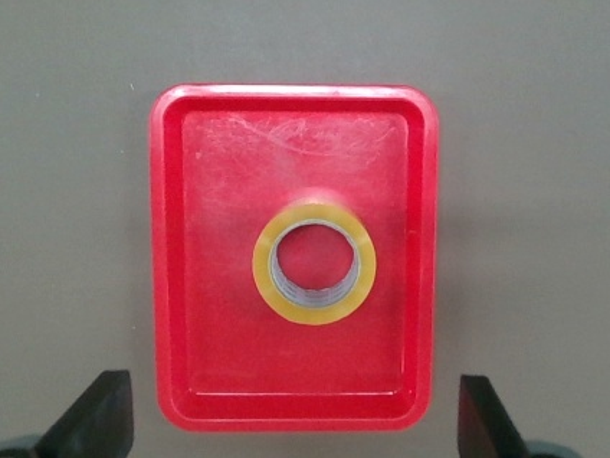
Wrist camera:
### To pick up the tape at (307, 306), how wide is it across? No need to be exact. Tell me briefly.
About 11cm, judging by the image.

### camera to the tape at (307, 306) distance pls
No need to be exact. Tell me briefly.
51cm from the camera.

